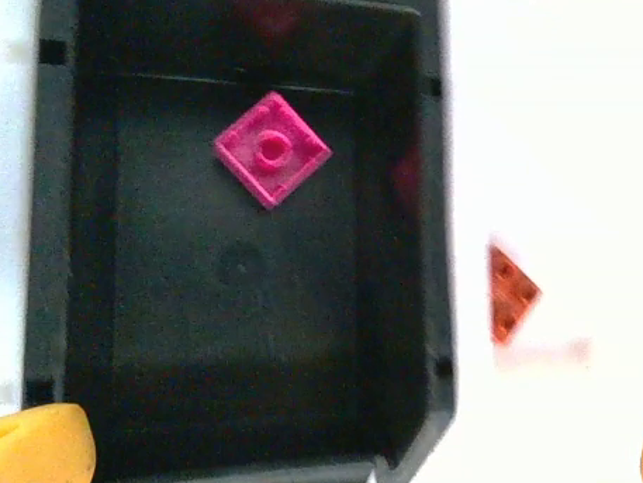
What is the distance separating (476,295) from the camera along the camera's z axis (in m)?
0.17

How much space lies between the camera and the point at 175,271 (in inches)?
8.94

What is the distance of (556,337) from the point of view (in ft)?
0.86

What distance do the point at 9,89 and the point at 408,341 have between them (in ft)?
0.45

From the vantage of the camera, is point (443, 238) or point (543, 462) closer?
point (443, 238)

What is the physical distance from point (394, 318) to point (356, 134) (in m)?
0.09

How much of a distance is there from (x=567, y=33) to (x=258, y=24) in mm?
110

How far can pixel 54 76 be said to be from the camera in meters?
0.15

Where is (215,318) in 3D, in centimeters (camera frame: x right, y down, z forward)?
(-4.2, 3.1, 22.9)

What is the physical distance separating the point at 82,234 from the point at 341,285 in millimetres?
110

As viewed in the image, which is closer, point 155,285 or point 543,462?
point 155,285

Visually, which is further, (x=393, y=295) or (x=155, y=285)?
(x=155, y=285)

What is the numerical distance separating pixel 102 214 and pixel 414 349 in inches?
4.52

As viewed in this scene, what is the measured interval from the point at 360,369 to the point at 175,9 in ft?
0.50

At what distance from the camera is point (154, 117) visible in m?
0.23

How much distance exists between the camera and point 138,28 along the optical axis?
188mm

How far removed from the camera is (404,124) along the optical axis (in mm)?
187

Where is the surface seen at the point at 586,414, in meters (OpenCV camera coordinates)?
(0.131, 0.086, 0.265)

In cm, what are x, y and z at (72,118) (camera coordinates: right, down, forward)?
(-6.7, -3.3, 15.4)

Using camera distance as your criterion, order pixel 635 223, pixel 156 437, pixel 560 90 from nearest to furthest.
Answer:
pixel 156 437, pixel 560 90, pixel 635 223

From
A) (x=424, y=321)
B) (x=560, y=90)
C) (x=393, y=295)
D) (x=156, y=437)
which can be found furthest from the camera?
(x=560, y=90)

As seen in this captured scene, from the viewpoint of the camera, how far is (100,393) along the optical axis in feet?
0.63

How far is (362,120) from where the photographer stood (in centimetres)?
23.5
